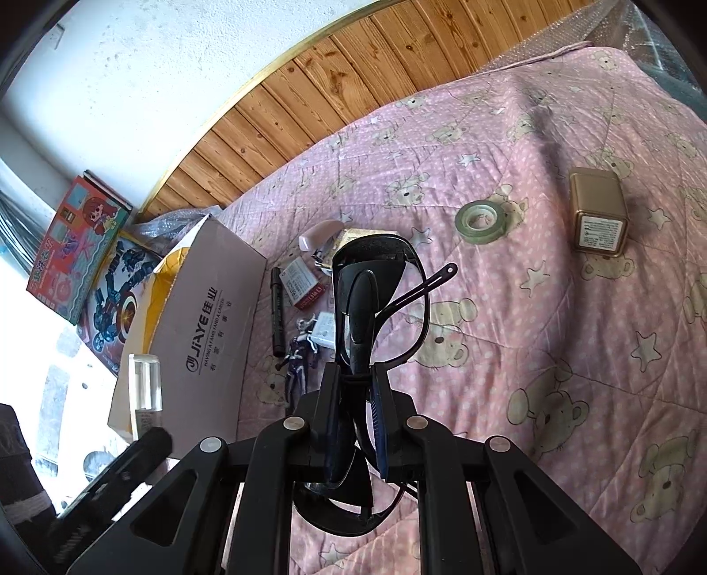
measured depth of point (x=583, y=308) = 14.0 centimetres
point (x=246, y=386) depth = 29.7 centimetres
camera depth of point (x=419, y=178) = 30.3 centimetres
camera proximity point (x=250, y=416) vs point (x=379, y=143) = point (x=250, y=416)
